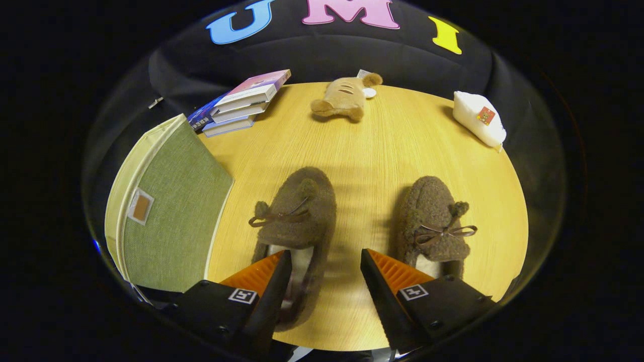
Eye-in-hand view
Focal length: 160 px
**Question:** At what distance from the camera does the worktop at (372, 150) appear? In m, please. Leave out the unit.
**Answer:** 0.288

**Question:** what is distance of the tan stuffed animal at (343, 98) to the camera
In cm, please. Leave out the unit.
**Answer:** 30.8

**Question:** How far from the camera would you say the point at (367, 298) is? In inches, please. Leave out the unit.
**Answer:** 6.3

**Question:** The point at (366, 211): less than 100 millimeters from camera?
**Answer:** no

